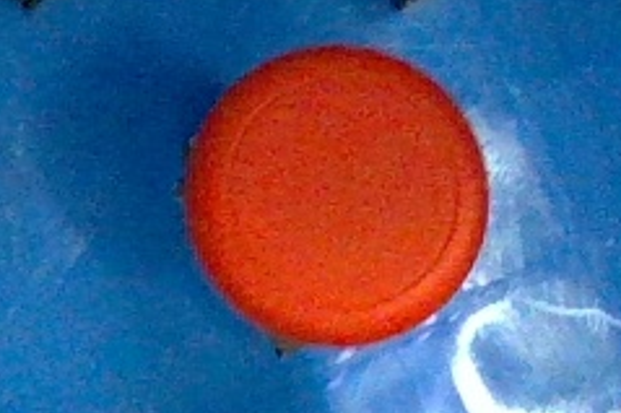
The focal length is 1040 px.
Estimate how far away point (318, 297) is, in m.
0.119
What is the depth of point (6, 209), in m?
0.187
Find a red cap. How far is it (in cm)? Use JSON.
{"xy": [333, 170], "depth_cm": 12.1}
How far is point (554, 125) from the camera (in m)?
0.191
